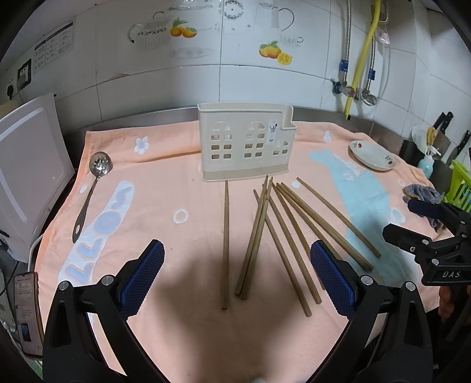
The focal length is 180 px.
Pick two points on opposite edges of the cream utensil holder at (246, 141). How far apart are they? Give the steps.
Real size ≈ 15.5 cm
Edges: (246, 102), (250, 178)
Size in pixels = √((250 - 246)² + (178 - 102)²) = 76 px
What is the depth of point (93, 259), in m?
0.19
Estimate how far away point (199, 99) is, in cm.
41.5
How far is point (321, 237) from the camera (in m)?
0.25
